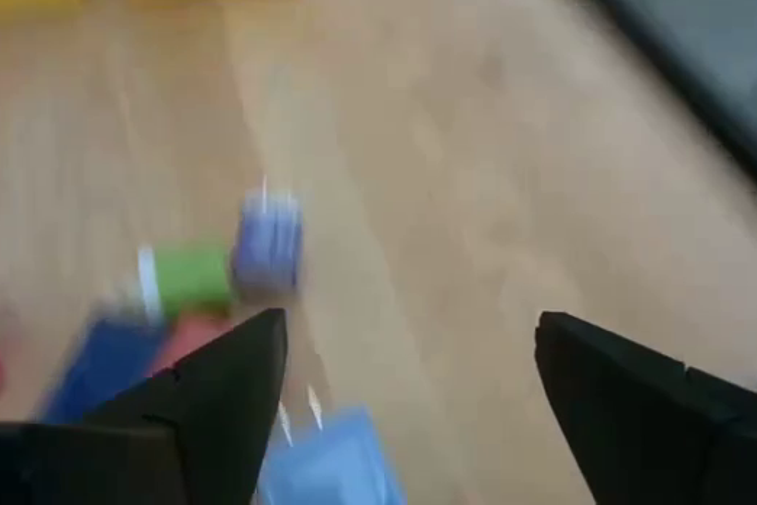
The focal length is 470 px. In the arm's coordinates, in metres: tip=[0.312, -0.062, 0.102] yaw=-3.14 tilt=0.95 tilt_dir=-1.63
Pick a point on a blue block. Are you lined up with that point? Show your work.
Blue block: pixel (329, 470)
Spot straight below the gripper: (368, 428)
Offset right in the image ~ -0.016 m
Offset up in the image ~ -0.020 m
Image right, in the arm's axes = (cos(yaw), sin(yaw)) = (cos(-3.14), sin(-3.14)) = (-1.000, -0.002)
Image up, in the arm's axes = (-sin(yaw), cos(yaw)) = (0.002, -1.000)
Move = offset right * image right + offset up * image up = -0.016 * (-1.000, -0.002) + (-0.020) * (0.002, -1.000) = (0.016, 0.020) m
Goal = tip + move = (0.312, -0.062) + (0.016, 0.020) = (0.328, -0.042) m
Length of the move = sqrt(0.016**2 + 0.020**2) = 0.026 m
Lined up (within 0.02 m)? 0.026 >= 0.02, so no
